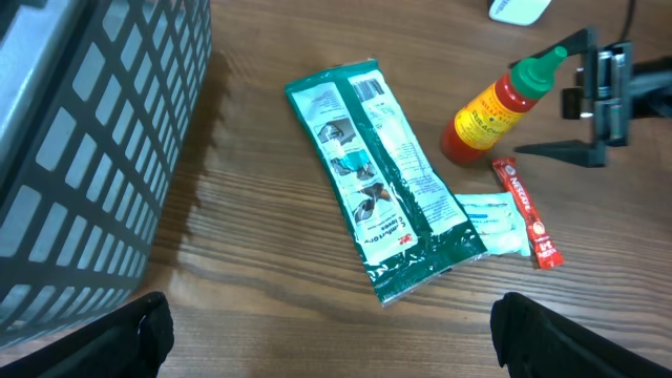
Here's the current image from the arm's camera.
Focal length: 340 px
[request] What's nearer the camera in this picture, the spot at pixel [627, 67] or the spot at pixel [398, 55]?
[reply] the spot at pixel [627, 67]
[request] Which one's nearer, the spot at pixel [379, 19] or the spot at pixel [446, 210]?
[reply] the spot at pixel [446, 210]
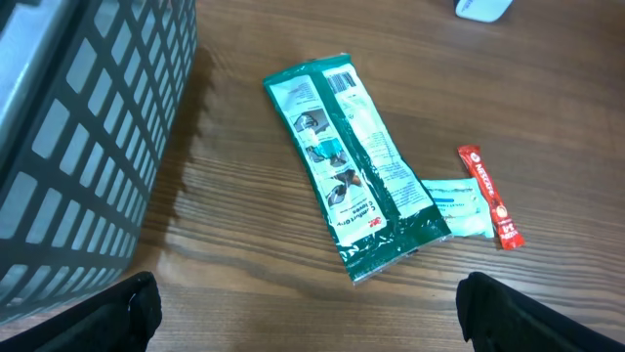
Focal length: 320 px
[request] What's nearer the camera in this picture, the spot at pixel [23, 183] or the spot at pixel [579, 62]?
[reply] the spot at pixel [23, 183]
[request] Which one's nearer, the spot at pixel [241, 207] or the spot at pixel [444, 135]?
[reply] the spot at pixel [241, 207]
